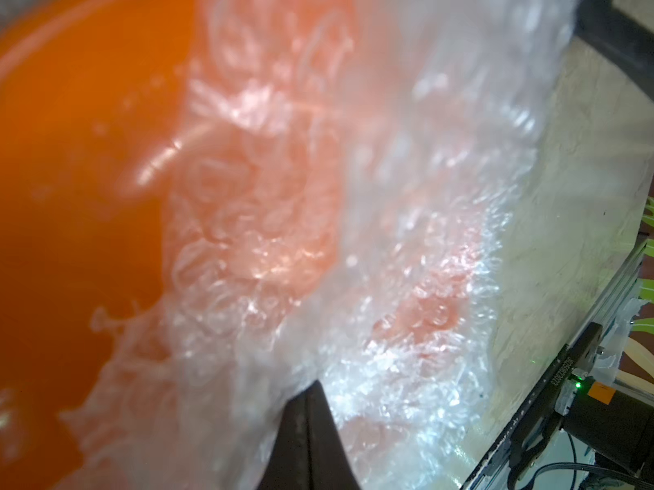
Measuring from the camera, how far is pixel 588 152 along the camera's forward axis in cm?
19.8

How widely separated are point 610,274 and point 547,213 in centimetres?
24.4

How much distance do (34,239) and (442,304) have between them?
5.50 inches

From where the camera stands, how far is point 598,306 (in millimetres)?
361

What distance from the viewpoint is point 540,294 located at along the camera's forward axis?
230mm

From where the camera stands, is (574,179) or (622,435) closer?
(574,179)

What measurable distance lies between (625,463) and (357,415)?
13.65 inches

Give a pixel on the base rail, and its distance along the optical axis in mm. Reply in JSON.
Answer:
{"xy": [525, 428], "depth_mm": 291}

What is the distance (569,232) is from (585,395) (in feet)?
0.67

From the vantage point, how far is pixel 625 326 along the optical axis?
43.6 centimetres

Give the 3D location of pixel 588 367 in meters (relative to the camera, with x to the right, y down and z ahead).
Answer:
(0.292, 0.129, 0.335)

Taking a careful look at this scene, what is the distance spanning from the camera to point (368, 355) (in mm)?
116

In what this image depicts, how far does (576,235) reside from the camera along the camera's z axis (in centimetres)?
23.3

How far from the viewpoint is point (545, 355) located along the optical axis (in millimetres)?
297

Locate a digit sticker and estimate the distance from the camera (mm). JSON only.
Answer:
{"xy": [559, 373], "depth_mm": 317}

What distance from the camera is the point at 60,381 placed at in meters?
0.06

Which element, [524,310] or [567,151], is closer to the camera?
[567,151]

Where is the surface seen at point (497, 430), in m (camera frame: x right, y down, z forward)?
(0.151, 0.156, 0.261)

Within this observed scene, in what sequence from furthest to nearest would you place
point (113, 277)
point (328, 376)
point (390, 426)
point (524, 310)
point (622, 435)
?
point (622, 435), point (524, 310), point (390, 426), point (328, 376), point (113, 277)
